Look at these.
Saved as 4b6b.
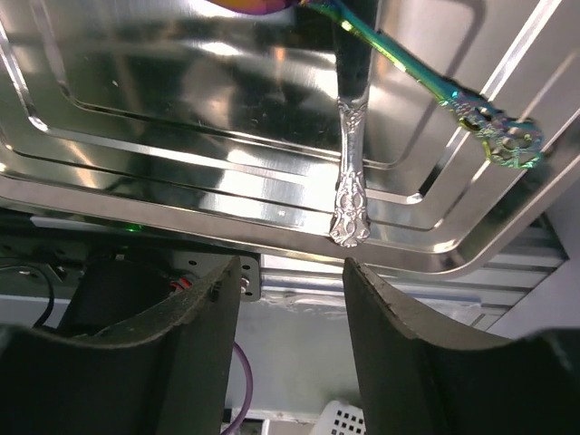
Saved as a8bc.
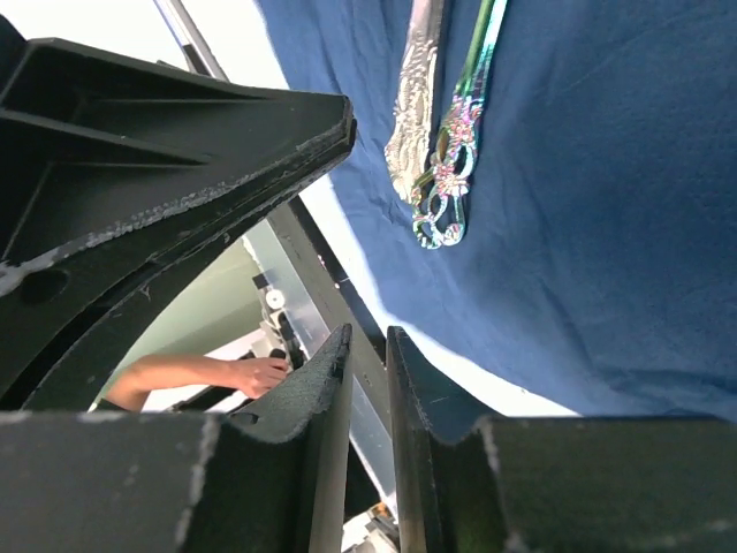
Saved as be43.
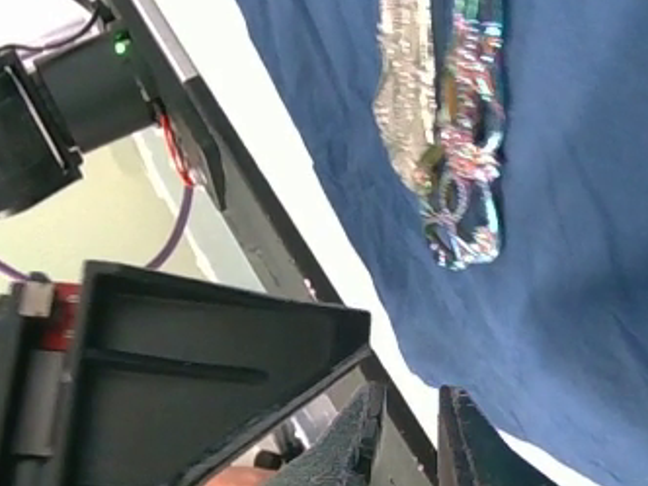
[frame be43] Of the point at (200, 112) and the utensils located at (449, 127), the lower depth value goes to the utensils located at (449, 127).
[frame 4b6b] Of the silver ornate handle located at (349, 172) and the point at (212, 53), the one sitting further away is the silver ornate handle located at (349, 172).
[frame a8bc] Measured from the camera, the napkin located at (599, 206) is 96mm away.
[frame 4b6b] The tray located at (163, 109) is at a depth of 179mm.
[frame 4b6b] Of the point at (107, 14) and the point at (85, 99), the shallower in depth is the point at (107, 14).
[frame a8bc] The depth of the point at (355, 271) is 308mm.
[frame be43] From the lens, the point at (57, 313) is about 216mm away.
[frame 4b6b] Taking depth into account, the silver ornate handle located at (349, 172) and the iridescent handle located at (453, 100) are 63mm apart.
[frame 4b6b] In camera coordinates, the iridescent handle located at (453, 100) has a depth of 159mm.
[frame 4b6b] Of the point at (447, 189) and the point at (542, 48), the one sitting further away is the point at (447, 189).
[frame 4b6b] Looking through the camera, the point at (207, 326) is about 89mm away.
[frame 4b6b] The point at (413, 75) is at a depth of 152mm.
